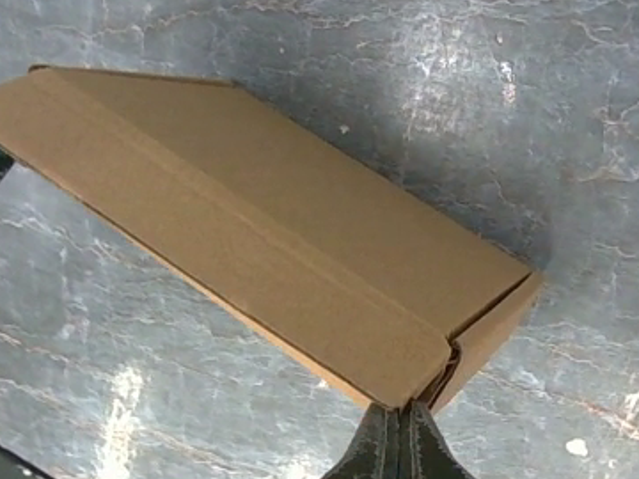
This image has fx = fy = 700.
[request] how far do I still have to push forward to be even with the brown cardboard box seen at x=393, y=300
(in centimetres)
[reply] 2.6 centimetres
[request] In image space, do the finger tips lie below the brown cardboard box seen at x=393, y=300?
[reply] yes
